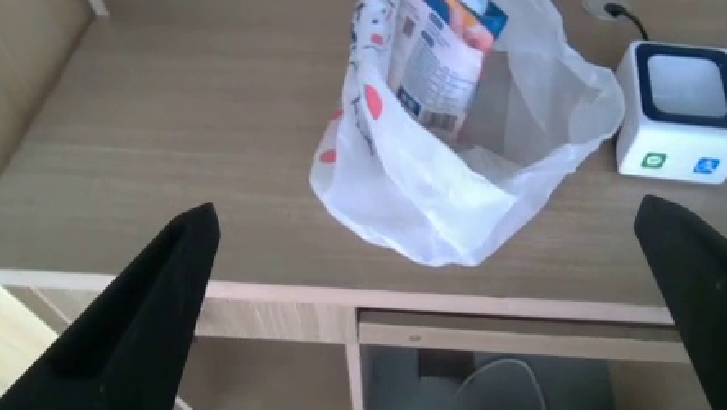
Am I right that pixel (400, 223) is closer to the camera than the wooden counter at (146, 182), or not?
yes
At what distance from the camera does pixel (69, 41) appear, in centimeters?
The depth is 56.4 centimeters.
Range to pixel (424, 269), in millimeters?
Approximately 402 millimeters.
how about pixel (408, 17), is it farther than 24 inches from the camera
no
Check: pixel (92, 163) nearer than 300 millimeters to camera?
no
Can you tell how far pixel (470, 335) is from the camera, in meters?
Estimated at 0.476 meters.
